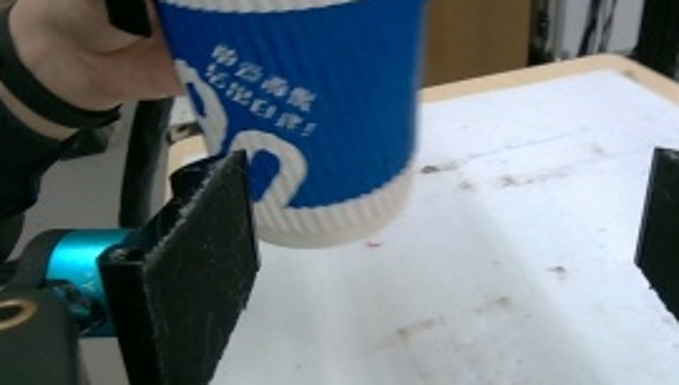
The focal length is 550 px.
Between the cup at pixel (292, 89) and the stained mat at pixel (526, 328), which is at greater depth?

the stained mat

What's the distance from my viewpoint to point (350, 247)? (Unit: cm)

approximately 41.8 centimeters

If you stretched a string from the cup at pixel (292, 89) straight to the stained mat at pixel (526, 328), how long would it be? (Unit: cm)

approximately 25.7 centimeters

Which sits in front relative to the camera, point (539, 257) or point (235, 44)?

point (235, 44)

how much farther is point (660, 376) compared to point (247, 132)
(Unit: cm)

approximately 14.4 centimeters

If I drew a straight line from point (350, 247) to point (235, 44), how long would it be? (Unit: cm)

approximately 30.9 centimeters

What's the length of the vector from point (660, 376) to point (247, 132)? (Unit: cm)

approximately 27.0 centimeters

Judging from the image, how far is point (443, 117) from point (539, 257)? (Unit: cm)

approximately 25.5 centimeters

